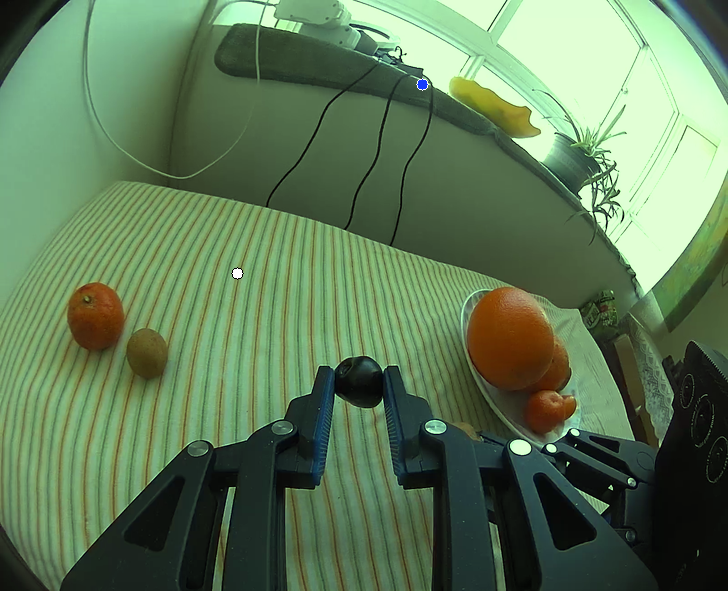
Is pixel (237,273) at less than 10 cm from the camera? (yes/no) No.
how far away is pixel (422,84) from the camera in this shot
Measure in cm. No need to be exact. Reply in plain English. The image puts pixel (422,84) at a depth of 30 cm.
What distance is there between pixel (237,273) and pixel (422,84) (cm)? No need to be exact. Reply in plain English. Taking depth into account, pixel (237,273) and pixel (422,84) are 35 cm apart.
